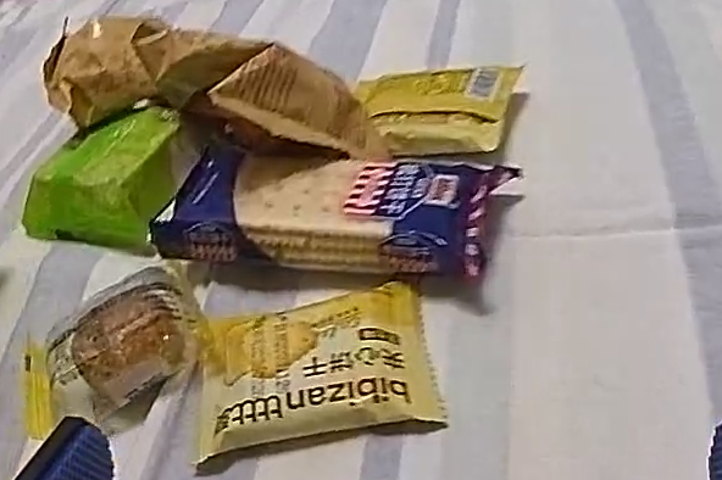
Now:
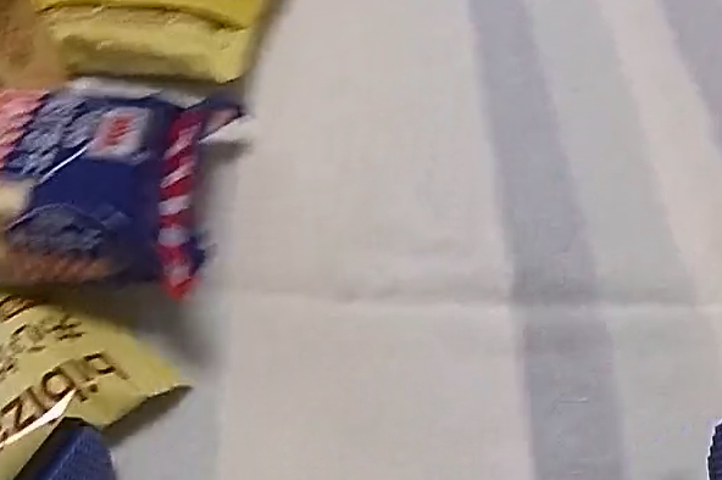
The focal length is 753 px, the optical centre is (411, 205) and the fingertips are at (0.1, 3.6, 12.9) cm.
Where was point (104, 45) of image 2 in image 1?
[411, 136]
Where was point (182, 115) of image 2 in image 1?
[480, 177]
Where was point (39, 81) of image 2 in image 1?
[375, 157]
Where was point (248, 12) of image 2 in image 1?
[499, 111]
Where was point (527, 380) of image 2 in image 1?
[696, 312]
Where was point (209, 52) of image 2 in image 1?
[478, 135]
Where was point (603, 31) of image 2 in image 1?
out of view
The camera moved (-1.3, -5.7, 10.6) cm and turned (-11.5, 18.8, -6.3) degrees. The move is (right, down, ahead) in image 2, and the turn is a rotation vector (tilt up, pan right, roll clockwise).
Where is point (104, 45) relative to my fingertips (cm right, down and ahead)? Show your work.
Match in image 1: (411, 136)
Lens distortion: too large to triangulate
Depth ≈ 16.5 cm
Right of the camera ≈ -7.3 cm
Down from the camera ≈ -3.8 cm
Offset = (right, down, depth) − fingertips = (-7.3, -3.8, 16.5) − (0.1, 3.6, 12.9) = (-7.4, -7.4, 3.6) cm
Is that point where the fingertips would close? no
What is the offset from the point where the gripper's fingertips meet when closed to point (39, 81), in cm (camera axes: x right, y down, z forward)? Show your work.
Match in image 1: (375, 157)
Lens distortion: too large to triangulate
Depth ≈ 15.5 cm
Right of the camera ≈ -8.5 cm
Down from the camera ≈ -2.9 cm
Offset = (right, down, depth) − fingertips = (-8.5, -2.9, 15.5) − (0.1, 3.6, 12.9) = (-8.6, -6.5, 2.6) cm
Is that point where the fingertips would close? no
